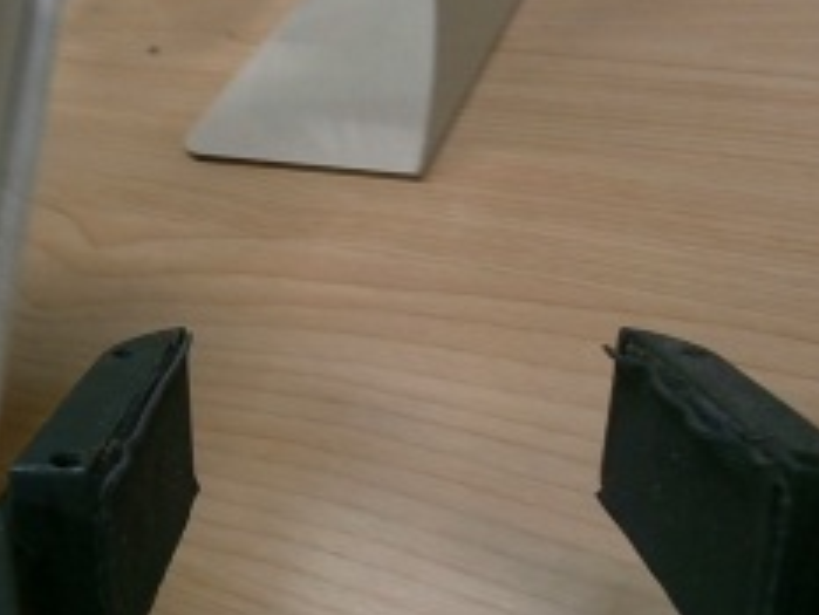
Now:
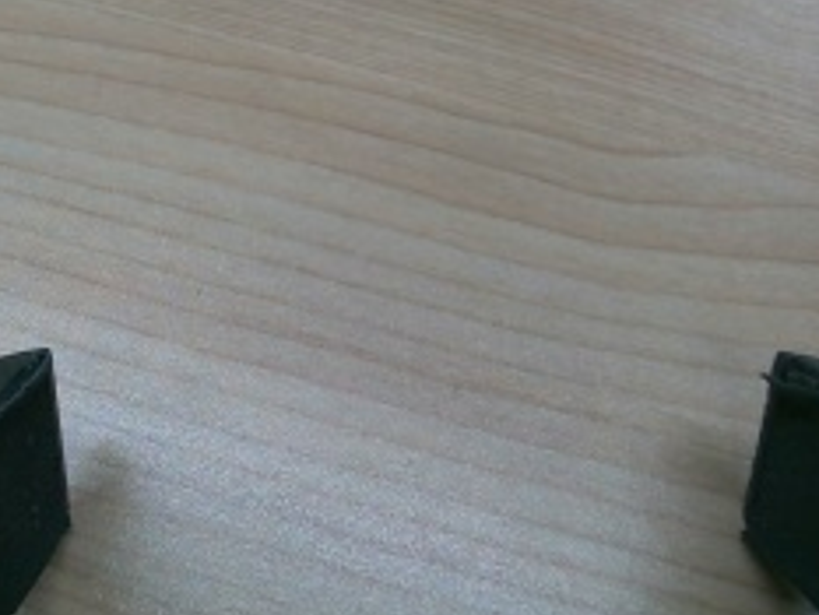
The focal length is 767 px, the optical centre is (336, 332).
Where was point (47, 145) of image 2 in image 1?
[458, 384]
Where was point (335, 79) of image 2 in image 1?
[697, 316]
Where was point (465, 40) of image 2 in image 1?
[815, 273]
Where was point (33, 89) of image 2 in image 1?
[439, 337]
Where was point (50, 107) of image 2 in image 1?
[456, 351]
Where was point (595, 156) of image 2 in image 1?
out of view
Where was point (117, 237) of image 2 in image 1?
[529, 461]
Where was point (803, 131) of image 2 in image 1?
out of view
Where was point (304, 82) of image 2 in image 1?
[668, 321]
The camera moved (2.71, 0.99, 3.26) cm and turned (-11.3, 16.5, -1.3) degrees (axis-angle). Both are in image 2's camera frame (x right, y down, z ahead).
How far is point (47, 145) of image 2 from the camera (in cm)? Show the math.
In image 1: (458, 384)
Lens distortion: small
With the camera's turn undone = (458, 384) rotated by (11.3, -16.5, 1.3) degrees = (235, 231)
Disparity in x = 235 - 47 = 188 px
Pixels from centre = 235 - 336 = -101 px
Depth = (focal length * move right - pixels from centre * move ahead) / disparity = (767 * 2.71 - (-101) * 3.26) / 188 = (2078.57 - (-329.26)) / 188 = 2407.83 / 188 = 12.8 cm
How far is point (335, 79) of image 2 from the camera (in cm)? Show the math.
In image 1: (697, 316)
Lens distortion: small
With the camera's turn undone = (697, 316) rotated by (11.3, -16.5, 1.3) degrees = (460, 174)
Disparity in x = 460 - 335 = 125 px
Pixels from centre = 460 - 336 = 124 px
Depth = (focal length * move right - pixels from centre * move ahead) / disparity = (767 * 2.71 - 124 * 3.26) / 125 = (2078.57 - 404.24) / 125 = 1674.33 / 125 = 13.4 cm
